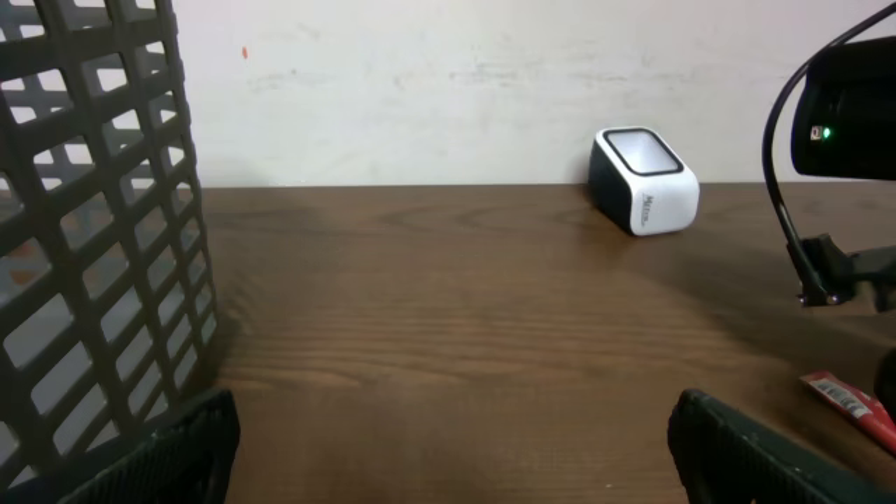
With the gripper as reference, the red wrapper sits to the right.
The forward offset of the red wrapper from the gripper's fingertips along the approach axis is 0.157 meters.
